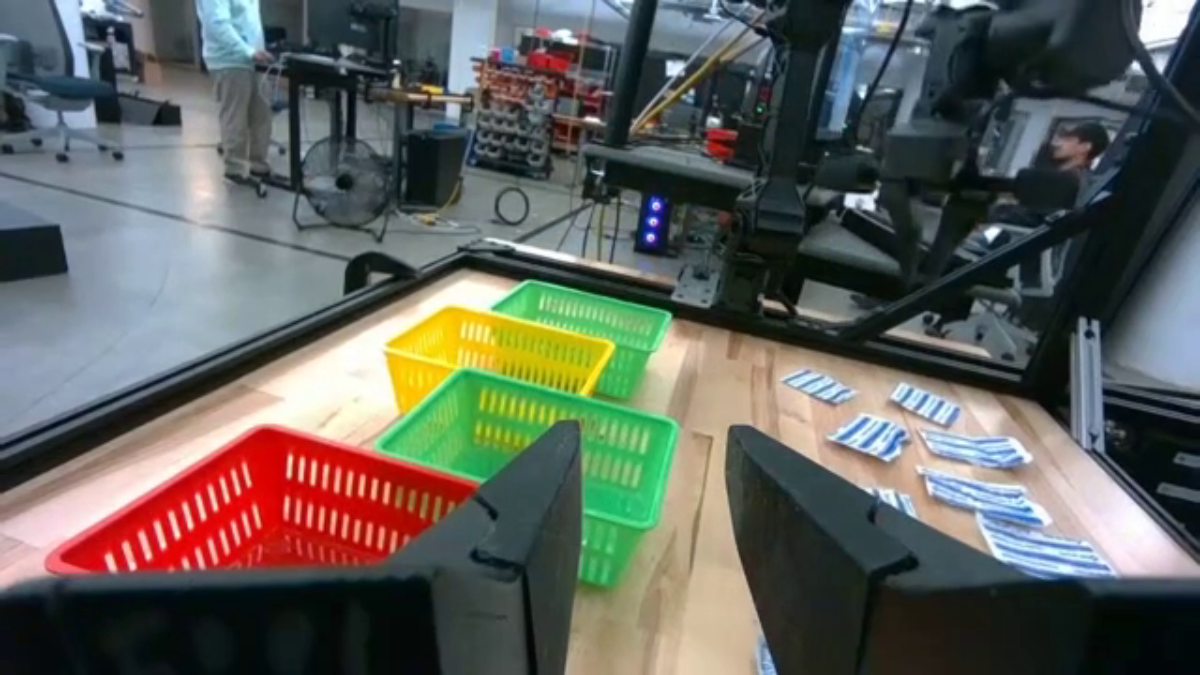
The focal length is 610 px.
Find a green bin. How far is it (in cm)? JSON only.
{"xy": [484, 413], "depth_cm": 43.0}
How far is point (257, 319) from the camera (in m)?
2.217
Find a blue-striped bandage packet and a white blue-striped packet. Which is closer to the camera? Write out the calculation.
Blue-striped bandage packet: at (1047, 555), depth ≈ 43.0 cm
White blue-striped packet: at (807, 381), depth ≈ 65.0 cm
Compare the depths: 43.0 < 65.0
Closer to the camera: blue-striped bandage packet
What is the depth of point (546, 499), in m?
0.075
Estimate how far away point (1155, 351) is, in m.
0.647
